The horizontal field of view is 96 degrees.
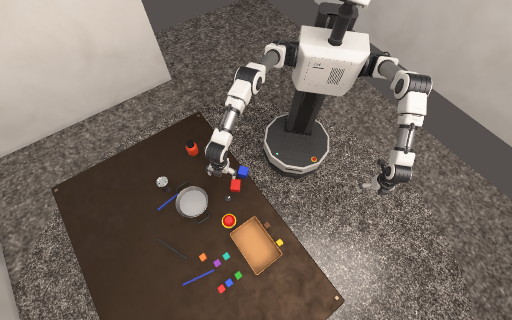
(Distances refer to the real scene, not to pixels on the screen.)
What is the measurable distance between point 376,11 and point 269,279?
310.6 centimetres

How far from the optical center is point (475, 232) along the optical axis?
6.365 feet

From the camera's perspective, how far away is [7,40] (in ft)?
5.089

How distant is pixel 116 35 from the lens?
192.3cm

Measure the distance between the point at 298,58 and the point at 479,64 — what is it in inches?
86.89

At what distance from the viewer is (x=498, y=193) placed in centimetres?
210.3

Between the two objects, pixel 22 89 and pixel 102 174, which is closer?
pixel 102 174

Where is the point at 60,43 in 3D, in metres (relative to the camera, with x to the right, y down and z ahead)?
(-1.455, -0.867, 1.736)

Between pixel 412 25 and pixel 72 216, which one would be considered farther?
pixel 412 25

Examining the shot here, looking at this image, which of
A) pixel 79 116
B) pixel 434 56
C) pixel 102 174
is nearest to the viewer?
pixel 102 174

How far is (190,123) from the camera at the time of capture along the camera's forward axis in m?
1.443

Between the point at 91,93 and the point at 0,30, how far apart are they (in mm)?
706

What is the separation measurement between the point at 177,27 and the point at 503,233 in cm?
397.1

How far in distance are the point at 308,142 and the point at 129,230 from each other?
4.726ft

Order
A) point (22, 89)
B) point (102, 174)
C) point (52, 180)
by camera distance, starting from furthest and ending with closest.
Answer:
point (52, 180), point (22, 89), point (102, 174)

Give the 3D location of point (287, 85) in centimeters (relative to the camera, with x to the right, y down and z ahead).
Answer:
(35.1, -83.0, 259.9)

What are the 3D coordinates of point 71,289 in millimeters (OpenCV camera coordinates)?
(-1316, 923, 1664)

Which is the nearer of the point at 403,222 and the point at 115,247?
the point at 115,247

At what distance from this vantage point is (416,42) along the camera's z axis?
2.539 meters

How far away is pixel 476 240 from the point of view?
1911 millimetres

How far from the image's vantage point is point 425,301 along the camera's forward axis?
1.704 metres

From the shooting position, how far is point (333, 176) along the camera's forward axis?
212.4 centimetres

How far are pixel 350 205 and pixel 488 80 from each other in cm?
181.0
